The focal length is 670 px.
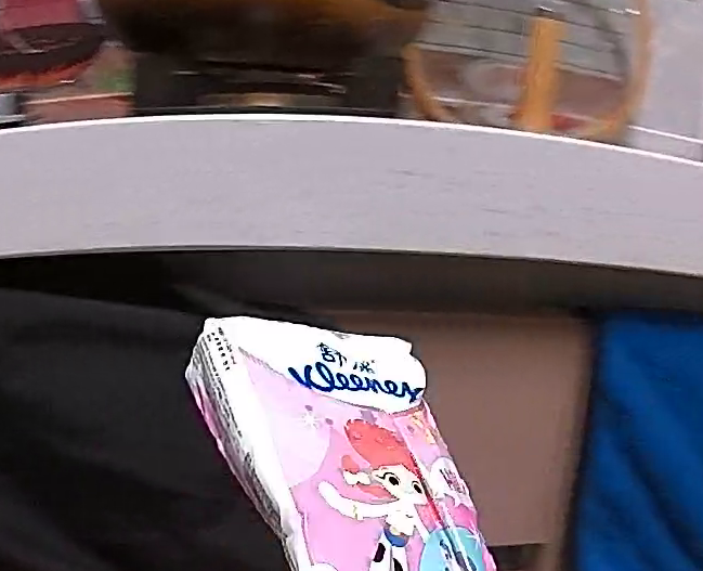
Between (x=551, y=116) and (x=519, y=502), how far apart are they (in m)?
0.54

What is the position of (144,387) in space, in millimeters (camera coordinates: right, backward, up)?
(-86, -265, -40)

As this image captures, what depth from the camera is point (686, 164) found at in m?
0.27

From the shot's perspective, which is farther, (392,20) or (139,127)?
(392,20)

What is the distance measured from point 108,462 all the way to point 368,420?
189mm

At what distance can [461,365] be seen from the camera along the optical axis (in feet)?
0.99

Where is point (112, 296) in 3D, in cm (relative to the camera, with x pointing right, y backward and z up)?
(-10.0, -26.7, -0.1)

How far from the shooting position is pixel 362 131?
0.25 m

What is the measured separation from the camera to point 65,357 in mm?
262

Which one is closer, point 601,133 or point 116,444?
point 116,444

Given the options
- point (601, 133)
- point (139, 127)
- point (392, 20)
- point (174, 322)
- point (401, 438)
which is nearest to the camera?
point (401, 438)

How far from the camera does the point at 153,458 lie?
26.5 cm

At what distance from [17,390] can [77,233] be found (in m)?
0.07

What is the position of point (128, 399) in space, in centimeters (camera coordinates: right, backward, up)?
(-9.4, -26.5, -4.4)

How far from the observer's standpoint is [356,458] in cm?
11.1

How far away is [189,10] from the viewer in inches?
17.91

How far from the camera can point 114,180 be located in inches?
9.68

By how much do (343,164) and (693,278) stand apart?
0.18 metres

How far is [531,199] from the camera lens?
0.26 metres

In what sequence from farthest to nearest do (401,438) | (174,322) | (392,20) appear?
(392,20), (174,322), (401,438)

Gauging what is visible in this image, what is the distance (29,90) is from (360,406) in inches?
32.54

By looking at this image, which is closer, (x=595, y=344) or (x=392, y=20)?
(x=595, y=344)

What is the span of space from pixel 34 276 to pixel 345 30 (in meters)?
0.32
